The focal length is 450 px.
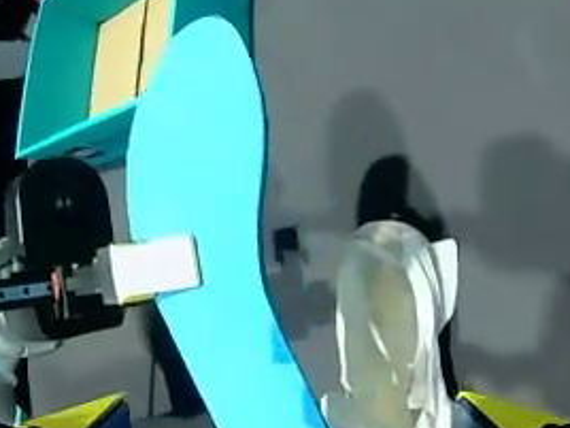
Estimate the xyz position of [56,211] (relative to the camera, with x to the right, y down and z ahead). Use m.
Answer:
(-0.139, -0.003, 0.250)

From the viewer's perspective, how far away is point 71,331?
0.774 feet

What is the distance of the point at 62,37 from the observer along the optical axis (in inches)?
27.14

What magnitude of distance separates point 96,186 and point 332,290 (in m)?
0.268

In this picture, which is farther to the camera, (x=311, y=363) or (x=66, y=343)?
(x=66, y=343)

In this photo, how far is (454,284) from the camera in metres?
0.387

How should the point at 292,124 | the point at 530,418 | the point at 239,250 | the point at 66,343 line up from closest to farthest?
1. the point at 530,418
2. the point at 239,250
3. the point at 292,124
4. the point at 66,343

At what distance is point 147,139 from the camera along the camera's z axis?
0.717 ft

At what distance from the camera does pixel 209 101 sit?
0.200 metres

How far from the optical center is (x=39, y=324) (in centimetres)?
22.7

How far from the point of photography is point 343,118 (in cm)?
47.2

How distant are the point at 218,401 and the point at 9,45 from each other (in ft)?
2.472

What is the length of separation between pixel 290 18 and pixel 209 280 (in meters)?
0.434

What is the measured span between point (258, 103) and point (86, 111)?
663mm

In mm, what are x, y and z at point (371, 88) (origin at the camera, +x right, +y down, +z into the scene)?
(90, -133, 458)

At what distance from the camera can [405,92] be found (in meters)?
0.437

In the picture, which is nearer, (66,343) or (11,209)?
(11,209)

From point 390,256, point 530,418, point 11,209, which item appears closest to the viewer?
point 530,418

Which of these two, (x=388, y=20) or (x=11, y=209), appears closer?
(x=11, y=209)

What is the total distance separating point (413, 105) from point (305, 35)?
168mm

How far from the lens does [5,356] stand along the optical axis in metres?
0.305

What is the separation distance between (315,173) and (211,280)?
313 millimetres

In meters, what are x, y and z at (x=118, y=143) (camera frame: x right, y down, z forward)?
(-0.228, -0.098, 0.586)
